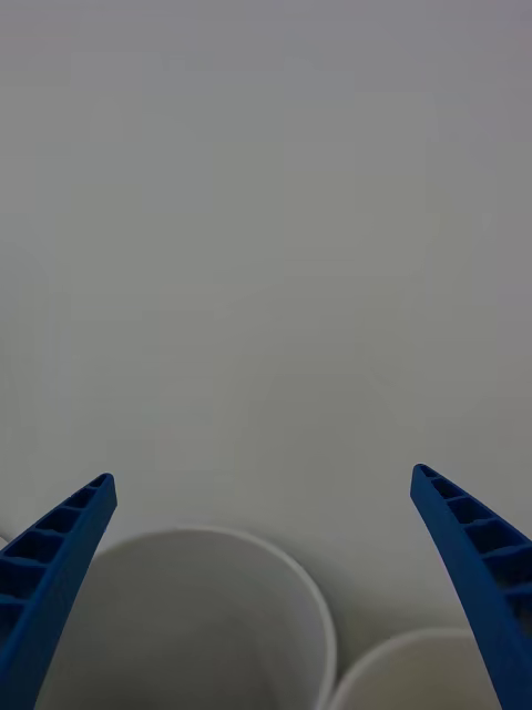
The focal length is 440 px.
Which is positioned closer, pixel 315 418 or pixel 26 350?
pixel 315 418

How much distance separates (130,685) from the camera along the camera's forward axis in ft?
1.180

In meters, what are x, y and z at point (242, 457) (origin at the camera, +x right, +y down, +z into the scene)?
(-0.017, 0.088, 0.388)

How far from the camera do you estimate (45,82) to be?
1.425 ft

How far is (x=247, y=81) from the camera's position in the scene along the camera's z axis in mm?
334

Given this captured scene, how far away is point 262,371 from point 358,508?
5.22 inches

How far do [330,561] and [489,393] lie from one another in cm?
18.9

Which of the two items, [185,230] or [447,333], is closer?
[447,333]

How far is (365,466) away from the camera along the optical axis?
0.331m

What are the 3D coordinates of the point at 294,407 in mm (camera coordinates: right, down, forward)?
(26, 40, 351)

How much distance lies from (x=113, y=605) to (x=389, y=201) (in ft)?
1.231

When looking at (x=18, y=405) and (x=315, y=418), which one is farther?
(x=18, y=405)

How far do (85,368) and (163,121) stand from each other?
0.265 meters

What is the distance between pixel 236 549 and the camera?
0.361 metres

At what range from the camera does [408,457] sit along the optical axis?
1.033 ft

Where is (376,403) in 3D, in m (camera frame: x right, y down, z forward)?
(0.084, 0.033, 0.318)

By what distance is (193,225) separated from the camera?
0.372 metres

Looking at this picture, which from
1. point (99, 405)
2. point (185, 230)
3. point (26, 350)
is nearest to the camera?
point (185, 230)

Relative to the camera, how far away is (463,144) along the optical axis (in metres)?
0.269

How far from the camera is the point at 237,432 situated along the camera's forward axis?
38.6cm

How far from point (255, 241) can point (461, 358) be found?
0.175 meters

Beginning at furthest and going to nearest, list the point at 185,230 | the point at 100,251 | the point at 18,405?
1. the point at 18,405
2. the point at 100,251
3. the point at 185,230

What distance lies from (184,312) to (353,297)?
157 millimetres
